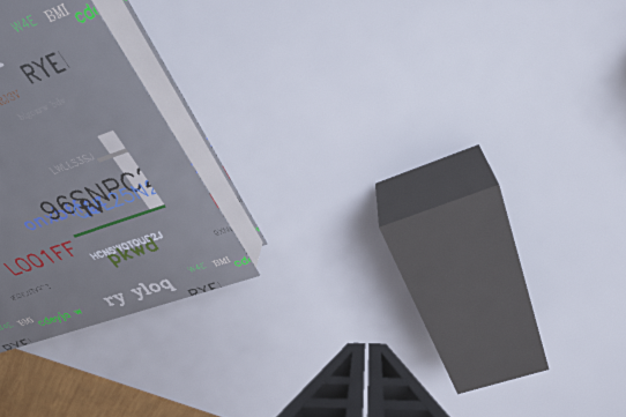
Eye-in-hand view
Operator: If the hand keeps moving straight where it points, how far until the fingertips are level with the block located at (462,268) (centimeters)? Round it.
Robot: Roughly 8cm ahead of the tips.
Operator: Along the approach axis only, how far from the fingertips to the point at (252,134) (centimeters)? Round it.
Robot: About 10cm.
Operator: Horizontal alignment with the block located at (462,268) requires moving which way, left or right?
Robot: Right, that's it.
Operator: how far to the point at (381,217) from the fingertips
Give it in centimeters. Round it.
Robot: The gap is 8cm.
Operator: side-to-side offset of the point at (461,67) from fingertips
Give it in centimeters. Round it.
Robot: Just about 4cm right.
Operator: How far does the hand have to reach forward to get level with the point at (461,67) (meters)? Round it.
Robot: About 0.09m.
